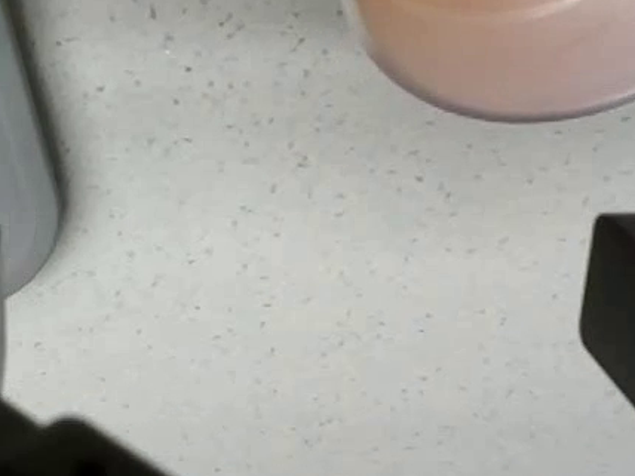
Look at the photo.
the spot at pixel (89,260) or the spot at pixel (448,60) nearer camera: the spot at pixel (448,60)
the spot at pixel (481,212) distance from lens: 41.9 cm
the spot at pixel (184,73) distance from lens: 35.9 cm
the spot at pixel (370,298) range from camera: 44.2 cm
